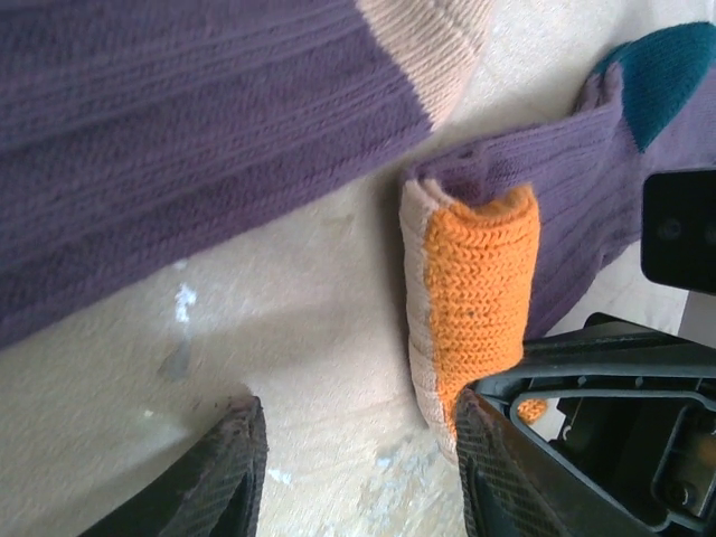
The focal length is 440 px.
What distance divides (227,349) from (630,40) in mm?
196

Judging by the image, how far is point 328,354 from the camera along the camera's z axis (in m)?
0.11

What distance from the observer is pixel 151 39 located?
0.181 ft

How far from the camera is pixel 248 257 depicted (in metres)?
0.09

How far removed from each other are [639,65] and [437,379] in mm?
137

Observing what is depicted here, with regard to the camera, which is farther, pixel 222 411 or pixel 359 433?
pixel 359 433

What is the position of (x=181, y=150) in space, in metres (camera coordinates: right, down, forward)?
(-0.024, -0.016, 0.060)

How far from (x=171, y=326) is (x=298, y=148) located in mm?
39

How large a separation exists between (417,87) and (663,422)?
0.401 feet

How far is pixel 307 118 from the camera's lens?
2.73 inches

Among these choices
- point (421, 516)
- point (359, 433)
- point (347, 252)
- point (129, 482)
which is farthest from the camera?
point (421, 516)

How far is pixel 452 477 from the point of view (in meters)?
0.17

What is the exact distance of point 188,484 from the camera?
0.06 metres

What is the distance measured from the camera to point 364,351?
0.380 feet

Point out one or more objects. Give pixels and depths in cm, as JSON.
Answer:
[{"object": "tan-toed sock", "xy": [168, 145], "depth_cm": 6.0}]

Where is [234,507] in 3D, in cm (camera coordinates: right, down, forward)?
(-2.2, 4.5, 8.1)

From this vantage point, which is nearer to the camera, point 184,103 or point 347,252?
point 184,103

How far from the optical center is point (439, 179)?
0.10 m
